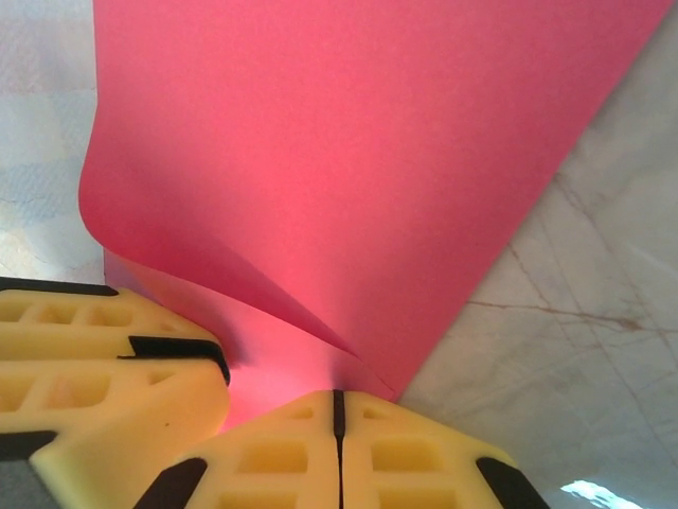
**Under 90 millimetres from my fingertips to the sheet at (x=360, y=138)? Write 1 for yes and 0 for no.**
1

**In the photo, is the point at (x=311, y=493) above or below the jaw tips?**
below

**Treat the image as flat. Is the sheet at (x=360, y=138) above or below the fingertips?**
above

